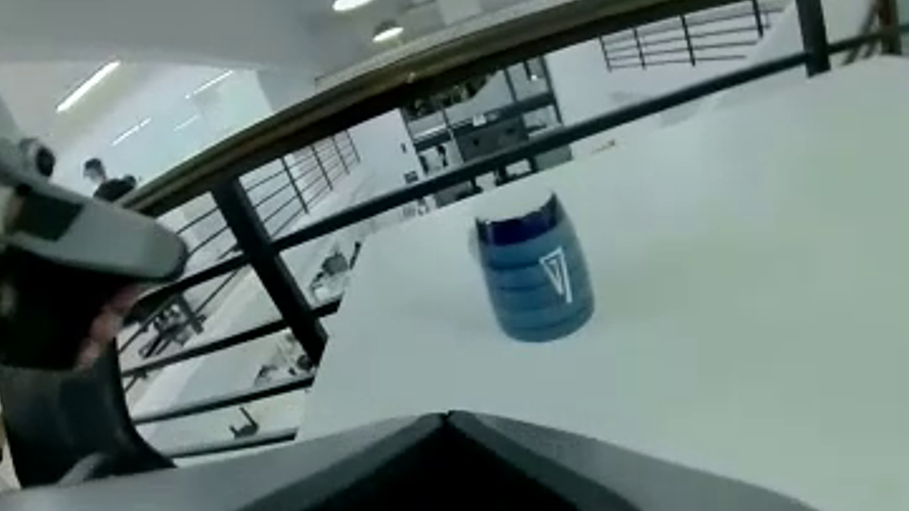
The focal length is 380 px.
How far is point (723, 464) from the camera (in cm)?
13.7
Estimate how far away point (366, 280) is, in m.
0.46
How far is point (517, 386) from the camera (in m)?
0.23
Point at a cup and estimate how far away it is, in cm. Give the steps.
Location: (532, 270)
Edge pixels: (485, 276), (581, 248)
Span in the image = sqrt((581 - 485)**2 + (276 - 248)**2) = 100 px
Physical span ~ 6.6 cm
Distance from the camera = focal length * physical span / span in the image = 380 * 6.6 / 100 = 25.1 cm
